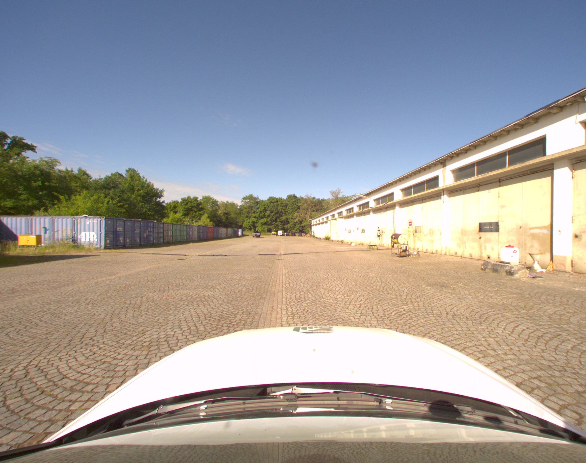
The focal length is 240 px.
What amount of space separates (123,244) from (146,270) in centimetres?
1471

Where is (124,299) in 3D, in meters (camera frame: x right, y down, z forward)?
(-3.73, 1.51, 5.75)

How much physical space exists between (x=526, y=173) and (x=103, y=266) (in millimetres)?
18328

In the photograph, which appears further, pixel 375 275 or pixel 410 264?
pixel 410 264

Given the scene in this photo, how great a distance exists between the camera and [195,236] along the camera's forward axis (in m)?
41.8

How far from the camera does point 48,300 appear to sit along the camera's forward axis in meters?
5.86

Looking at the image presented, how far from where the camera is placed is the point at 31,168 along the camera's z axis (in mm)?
37384

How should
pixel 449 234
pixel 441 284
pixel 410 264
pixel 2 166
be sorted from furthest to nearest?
pixel 2 166 → pixel 449 234 → pixel 410 264 → pixel 441 284

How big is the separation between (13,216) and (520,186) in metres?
31.6

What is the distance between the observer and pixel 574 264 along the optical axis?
7305mm

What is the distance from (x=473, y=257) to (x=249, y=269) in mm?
10886

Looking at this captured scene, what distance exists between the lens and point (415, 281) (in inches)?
275

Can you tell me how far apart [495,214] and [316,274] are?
28.4 ft

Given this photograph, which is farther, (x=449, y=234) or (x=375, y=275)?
(x=449, y=234)

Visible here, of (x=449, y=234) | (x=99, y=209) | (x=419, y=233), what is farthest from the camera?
(x=99, y=209)

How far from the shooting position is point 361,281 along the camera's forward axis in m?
7.37

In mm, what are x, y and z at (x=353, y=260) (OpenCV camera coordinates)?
(3305, 1522, 12871)

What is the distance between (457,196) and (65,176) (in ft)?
184

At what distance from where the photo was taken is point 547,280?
6522 millimetres

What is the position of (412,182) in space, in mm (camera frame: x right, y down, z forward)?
(8724, -3501, 17146)

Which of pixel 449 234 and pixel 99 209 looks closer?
pixel 449 234

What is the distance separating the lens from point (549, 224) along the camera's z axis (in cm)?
810

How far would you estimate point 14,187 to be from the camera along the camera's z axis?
3606 centimetres
